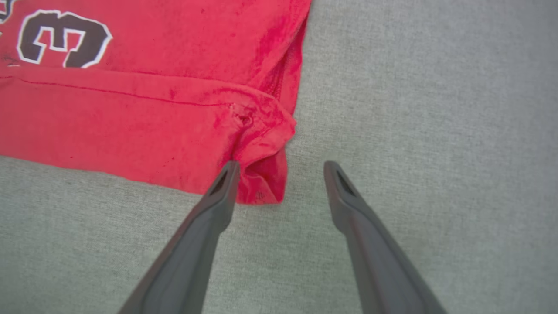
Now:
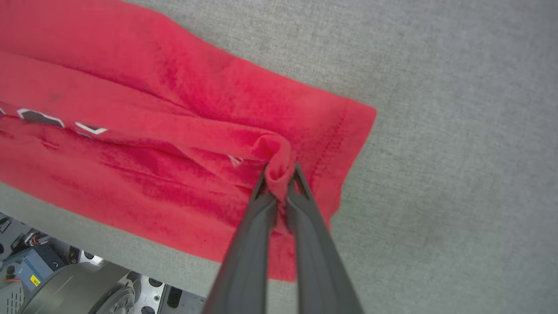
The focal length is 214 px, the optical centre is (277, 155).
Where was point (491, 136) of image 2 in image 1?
[448, 180]
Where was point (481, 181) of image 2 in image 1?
[450, 222]
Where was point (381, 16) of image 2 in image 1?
[331, 96]
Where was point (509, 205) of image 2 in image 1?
[483, 240]
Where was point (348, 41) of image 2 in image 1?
[308, 119]
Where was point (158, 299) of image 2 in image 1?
out of view
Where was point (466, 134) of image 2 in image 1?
[426, 183]
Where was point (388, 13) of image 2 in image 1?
[337, 93]
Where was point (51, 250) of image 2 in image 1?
out of view
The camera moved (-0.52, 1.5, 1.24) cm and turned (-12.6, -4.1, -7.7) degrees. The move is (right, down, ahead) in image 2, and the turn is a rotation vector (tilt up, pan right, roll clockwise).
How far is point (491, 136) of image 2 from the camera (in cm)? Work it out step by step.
Same point in image 1: (448, 180)
Lens distortion: too large to triangulate
Depth by eye ≈ 13.0 cm
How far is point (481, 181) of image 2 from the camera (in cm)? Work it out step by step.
Same point in image 1: (450, 222)
Lens distortion: too large to triangulate
Depth by eye ≈ 13.4 cm
